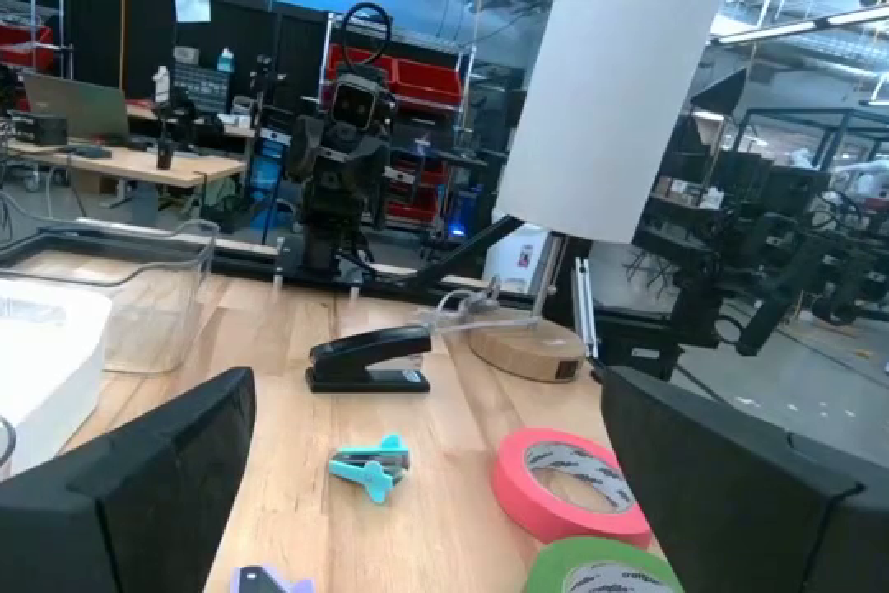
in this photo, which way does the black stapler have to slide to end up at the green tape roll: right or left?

right

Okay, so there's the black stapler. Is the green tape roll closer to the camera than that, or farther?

closer

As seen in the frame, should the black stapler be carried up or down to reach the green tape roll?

down

